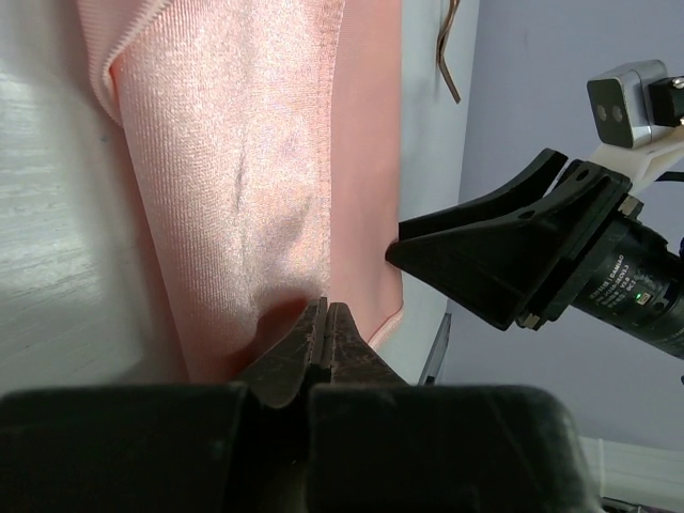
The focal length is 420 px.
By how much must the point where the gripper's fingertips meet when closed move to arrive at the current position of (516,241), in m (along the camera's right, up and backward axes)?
(0.098, 0.028, -0.073)

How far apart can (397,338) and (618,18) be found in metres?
0.580

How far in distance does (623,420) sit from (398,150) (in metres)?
0.739

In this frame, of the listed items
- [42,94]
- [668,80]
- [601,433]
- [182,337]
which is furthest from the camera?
[601,433]

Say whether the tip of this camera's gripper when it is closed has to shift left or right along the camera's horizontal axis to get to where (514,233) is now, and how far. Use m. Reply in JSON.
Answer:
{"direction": "right", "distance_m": 0.096}

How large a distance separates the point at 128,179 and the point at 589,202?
8.06 inches

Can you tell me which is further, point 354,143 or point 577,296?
point 577,296

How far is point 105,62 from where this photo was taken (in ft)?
0.233

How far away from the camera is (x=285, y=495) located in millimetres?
64

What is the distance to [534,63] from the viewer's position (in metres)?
0.636

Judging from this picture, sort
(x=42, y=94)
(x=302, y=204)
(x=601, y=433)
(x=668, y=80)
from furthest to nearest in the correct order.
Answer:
(x=601, y=433), (x=668, y=80), (x=302, y=204), (x=42, y=94)

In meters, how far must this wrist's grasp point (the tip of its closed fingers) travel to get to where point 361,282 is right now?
0.069

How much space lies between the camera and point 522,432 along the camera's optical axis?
31 mm

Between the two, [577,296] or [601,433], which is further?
[601,433]

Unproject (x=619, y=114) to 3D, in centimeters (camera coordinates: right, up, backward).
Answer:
(14.9, 8.0, -22.5)

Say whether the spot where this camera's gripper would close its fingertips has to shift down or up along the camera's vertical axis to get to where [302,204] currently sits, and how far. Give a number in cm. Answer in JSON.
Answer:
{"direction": "up", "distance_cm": 3.6}

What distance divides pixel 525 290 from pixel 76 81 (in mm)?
219

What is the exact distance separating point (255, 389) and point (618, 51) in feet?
2.430

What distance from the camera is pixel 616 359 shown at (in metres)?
0.696

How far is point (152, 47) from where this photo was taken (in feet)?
0.250

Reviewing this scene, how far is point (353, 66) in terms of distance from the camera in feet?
0.572

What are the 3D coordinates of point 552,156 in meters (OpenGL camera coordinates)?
(0.130, 0.066, -0.260)

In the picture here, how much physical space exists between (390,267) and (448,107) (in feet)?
0.953

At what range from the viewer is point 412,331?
0.432 meters

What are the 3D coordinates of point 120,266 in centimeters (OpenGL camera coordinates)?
(-4.5, -0.1, -8.3)

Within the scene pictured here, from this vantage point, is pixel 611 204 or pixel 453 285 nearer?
pixel 611 204

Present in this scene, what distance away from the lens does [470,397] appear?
3.3 centimetres
